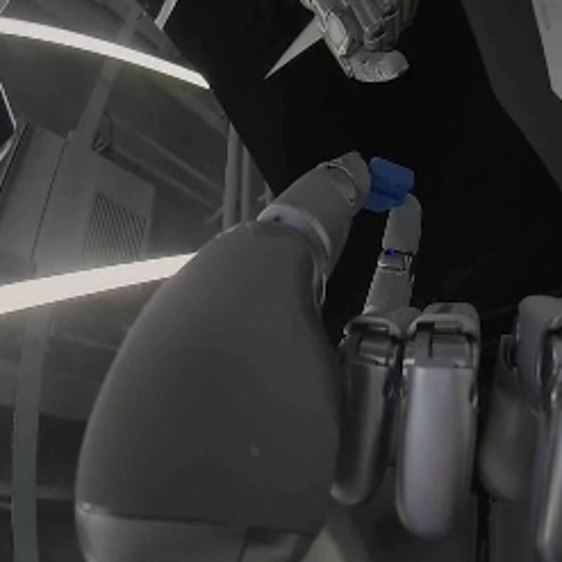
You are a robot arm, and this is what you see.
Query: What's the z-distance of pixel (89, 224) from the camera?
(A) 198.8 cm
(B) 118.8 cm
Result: A
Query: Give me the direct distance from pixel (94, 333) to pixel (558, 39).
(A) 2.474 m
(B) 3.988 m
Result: A
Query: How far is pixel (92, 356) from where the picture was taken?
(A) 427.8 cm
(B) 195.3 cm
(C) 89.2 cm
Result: B
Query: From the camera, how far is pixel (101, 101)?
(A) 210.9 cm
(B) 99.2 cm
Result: A
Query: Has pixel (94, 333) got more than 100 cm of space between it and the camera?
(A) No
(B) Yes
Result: B
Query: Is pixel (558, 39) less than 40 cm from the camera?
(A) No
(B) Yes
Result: B
